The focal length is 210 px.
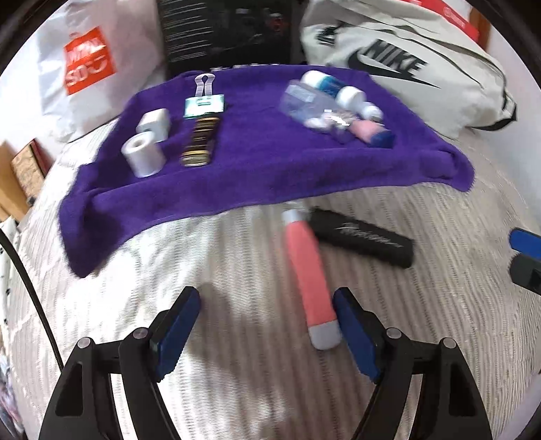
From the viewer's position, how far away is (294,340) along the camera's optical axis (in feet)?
0.339

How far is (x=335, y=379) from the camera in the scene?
0.293ft

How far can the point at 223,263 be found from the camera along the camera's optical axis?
12.9 cm

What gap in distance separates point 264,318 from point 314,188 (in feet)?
0.303

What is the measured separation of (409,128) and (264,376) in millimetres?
269

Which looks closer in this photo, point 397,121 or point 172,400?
point 172,400

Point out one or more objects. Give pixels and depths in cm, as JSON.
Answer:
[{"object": "coral pink tube", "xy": [308, 274], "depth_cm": 11.5}]

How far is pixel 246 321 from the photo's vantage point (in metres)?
0.110

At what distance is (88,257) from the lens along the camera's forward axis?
0.111 m

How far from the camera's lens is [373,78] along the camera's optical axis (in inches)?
9.70

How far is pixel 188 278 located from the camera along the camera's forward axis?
123mm

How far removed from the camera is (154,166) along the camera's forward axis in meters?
0.164

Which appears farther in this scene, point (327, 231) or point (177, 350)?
point (327, 231)

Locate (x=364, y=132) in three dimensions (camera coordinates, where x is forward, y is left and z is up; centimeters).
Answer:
(18.2, -9.1, 8.6)

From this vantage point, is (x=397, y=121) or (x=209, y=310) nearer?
(x=209, y=310)

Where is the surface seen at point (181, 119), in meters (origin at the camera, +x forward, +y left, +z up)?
(0.216, 0.103, 0.120)

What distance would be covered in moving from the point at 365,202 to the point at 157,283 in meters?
0.161

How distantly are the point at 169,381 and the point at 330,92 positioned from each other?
0.983ft
